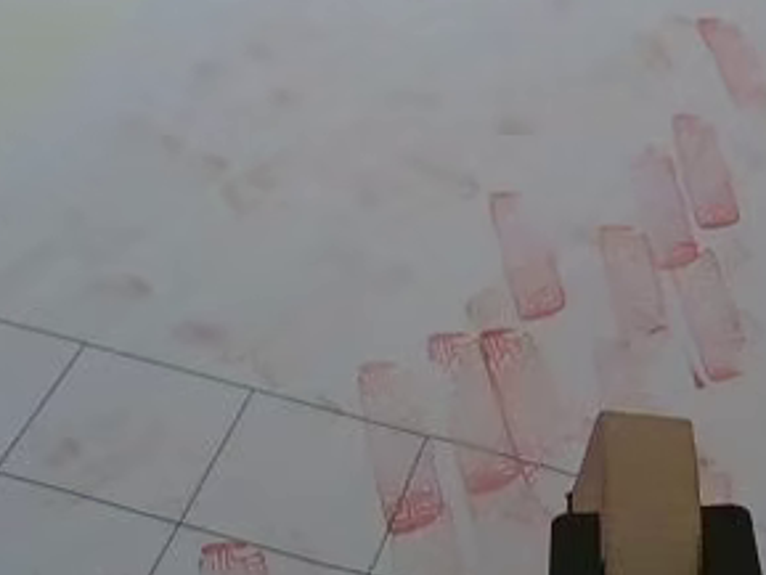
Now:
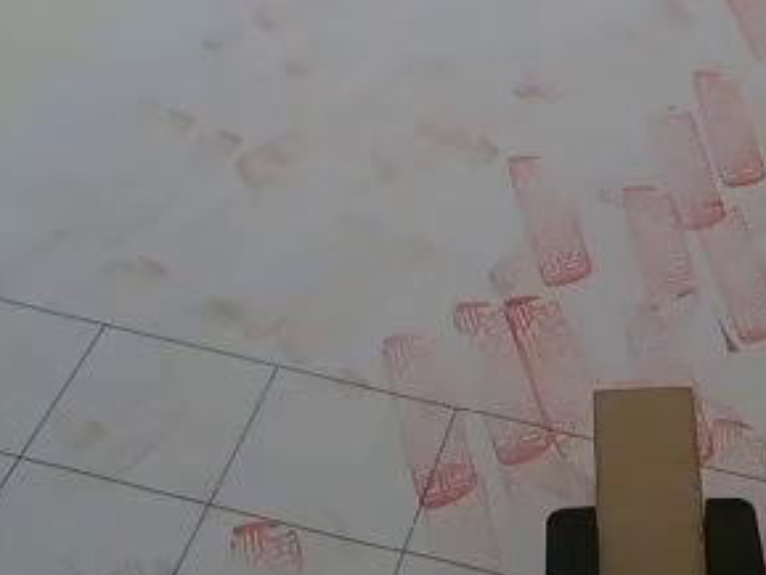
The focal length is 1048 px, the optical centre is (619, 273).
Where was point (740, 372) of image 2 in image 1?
[707, 408]
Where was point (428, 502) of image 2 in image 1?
[395, 527]
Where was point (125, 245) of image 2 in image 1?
[108, 265]
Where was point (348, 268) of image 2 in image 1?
[327, 296]
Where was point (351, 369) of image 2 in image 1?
[325, 394]
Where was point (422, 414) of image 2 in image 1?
[393, 441]
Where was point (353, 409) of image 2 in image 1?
[326, 434]
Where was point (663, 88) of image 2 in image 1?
[642, 130]
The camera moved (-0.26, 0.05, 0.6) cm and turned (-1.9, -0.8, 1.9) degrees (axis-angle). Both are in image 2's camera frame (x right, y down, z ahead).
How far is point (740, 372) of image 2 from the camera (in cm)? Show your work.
In image 1: (707, 408)
Lens distortion: small
With the camera's turn undone = (707, 408) rotated by (1.9, 0.8, -1.9) degrees = (725, 370)
Shift in x = 725 − 740 = -15 px
Pixels from centre = 725 − 619 = 106 px
Depth = (focal length × move right − pixels from centre × move ahead) ÷ shift = (1048 × (-0.26) − 106 × 0.6) ÷ (-15) = (-272.48 − 63.6) ÷ (-15) = -336.08 ÷ (-15) = 22.4 cm
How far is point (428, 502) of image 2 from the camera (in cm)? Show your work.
In image 1: (395, 527)
Lens distortion: small
With the camera's turn undone = (395, 527) rotated by (1.9, 0.8, -1.9) degrees = (420, 497)
Shift in x = 420 − 428 = -8 px, too small to triangulate
Depth by eye ≈ 20.5 cm
